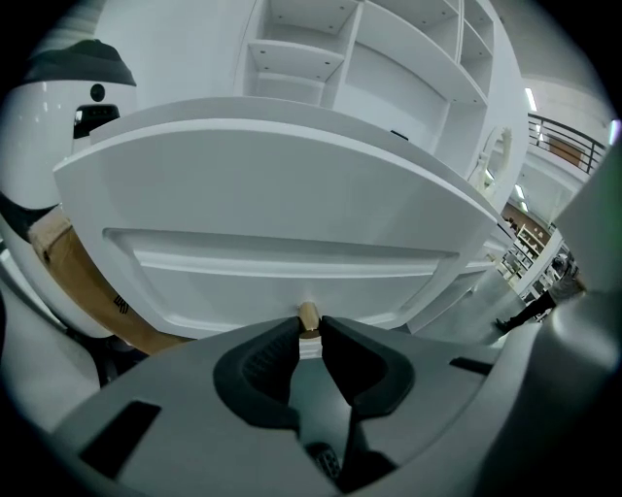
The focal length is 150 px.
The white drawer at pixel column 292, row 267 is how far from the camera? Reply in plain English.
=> 4.2 inches from the camera.
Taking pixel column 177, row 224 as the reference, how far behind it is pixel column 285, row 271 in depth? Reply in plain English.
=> Estimated 1.4 inches.
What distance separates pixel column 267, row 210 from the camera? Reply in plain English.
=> About 3.0 inches from the camera.
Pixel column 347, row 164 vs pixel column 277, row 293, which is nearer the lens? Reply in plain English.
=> Pixel column 347, row 164, by the look of it.
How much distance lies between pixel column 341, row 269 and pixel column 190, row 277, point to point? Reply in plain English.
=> Roughly 4.8 inches.
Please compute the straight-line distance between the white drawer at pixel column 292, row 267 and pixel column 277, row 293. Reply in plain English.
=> Approximately 1.1 inches.
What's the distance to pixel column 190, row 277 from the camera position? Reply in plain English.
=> Somewhere near 3.8 inches.
